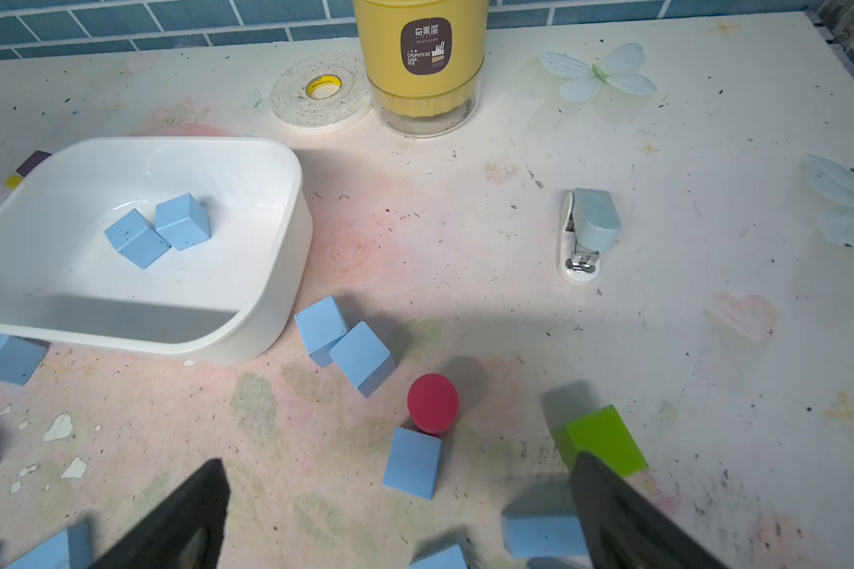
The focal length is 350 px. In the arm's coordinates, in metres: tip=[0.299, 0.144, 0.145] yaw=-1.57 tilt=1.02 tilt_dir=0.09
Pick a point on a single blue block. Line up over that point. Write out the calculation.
Single blue block: pixel (412, 464)
Spot straight below the gripper: (425, 486)
Error right in the image ≈ -0.007 m
Error up in the image ≈ 0.011 m
Image right, in the arm's axes = (cos(yaw), sin(yaw)) = (cos(-1.57), sin(-1.57)) = (0.001, -1.000)
Image up, in the arm's axes = (-sin(yaw), cos(yaw)) = (1.000, 0.001)
Move = error right × image right + error up × image up = -0.007 × (0.001, -1.000) + 0.011 × (1.000, 0.001) = (0.011, 0.007) m
New position = tip + move = (0.299, 0.144) + (0.011, 0.007) = (0.310, 0.151) m
Length of the move = √(0.011² + 0.007²) = 0.013 m
Already lined up (within 0.02 m)? 0.013 < 0.02, so yes
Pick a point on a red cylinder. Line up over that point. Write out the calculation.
Red cylinder: pixel (431, 403)
Spot straight below the gripper: (425, 486)
Error right in the image ≈ 0.006 m
Error up in the image ≈ 0.038 m
Image right, in the arm's axes = (cos(yaw), sin(yaw)) = (cos(-1.57), sin(-1.57)) = (0.001, -1.000)
Image up, in the arm's axes = (-sin(yaw), cos(yaw)) = (1.000, 0.001)
Move = error right × image right + error up × image up = 0.006 × (0.001, -1.000) + 0.038 × (1.000, 0.001) = (0.038, -0.006) m
New position = tip + move = (0.299, 0.144) + (0.038, -0.006) = (0.337, 0.138) m
Length of the move = √(0.038² + (-0.006)²) = 0.038 m
Already lined up (within 0.02 m)? 0.038 ≥ 0.02, so no
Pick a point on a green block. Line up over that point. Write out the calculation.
Green block: pixel (604, 440)
Spot straight below the gripper: (425, 486)
Error right in the image ≈ 0.095 m
Error up in the image ≈ 0.020 m
Image right, in the arm's axes = (cos(yaw), sin(yaw)) = (cos(-1.57), sin(-1.57)) = (0.001, -1.000)
Image up, in the arm's axes = (-sin(yaw), cos(yaw)) = (1.000, 0.001)
Move = error right × image right + error up × image up = 0.095 × (0.001, -1.000) + 0.020 × (1.000, 0.001) = (0.020, -0.095) m
New position = tip + move = (0.299, 0.144) + (0.020, -0.095) = (0.319, 0.049) m
Length of the move = √(0.020² + (-0.095)²) = 0.097 m
Already lined up (within 0.02 m)? 0.097 ≥ 0.02, so no
